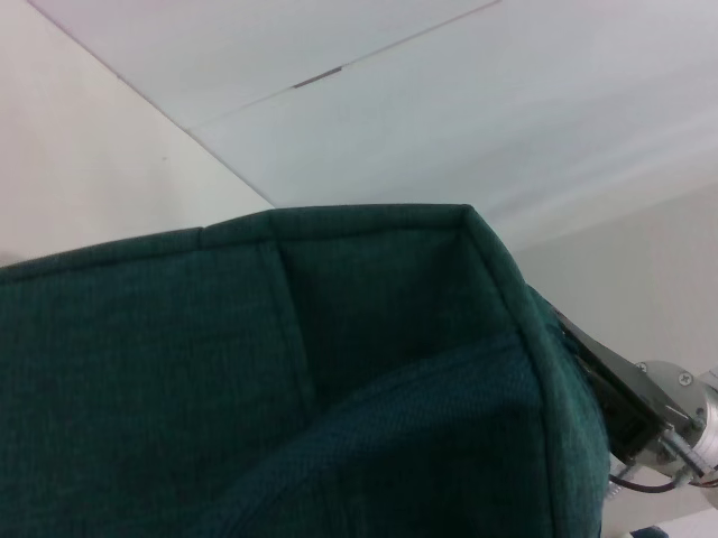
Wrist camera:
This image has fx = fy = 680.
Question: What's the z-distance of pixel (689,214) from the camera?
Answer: 147.2 cm

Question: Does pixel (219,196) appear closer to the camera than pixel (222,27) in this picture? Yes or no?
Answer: No

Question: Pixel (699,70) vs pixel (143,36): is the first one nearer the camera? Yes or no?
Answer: No

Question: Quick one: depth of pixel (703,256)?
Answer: 146.6 cm

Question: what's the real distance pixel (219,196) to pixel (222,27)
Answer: 18.9 cm

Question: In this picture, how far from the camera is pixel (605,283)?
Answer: 149.0 cm

